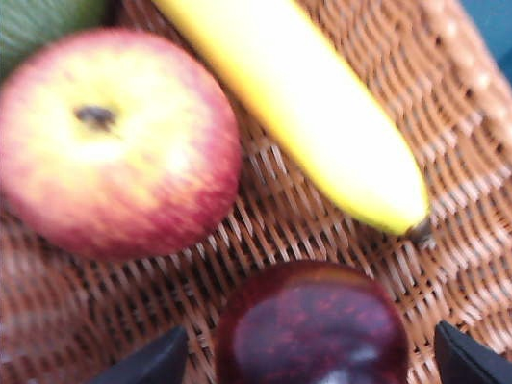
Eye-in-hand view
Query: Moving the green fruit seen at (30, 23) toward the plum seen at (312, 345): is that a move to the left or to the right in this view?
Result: Right
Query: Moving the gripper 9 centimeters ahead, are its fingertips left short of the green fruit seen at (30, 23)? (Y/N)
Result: N
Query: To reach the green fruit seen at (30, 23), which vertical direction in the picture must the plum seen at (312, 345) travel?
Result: Up
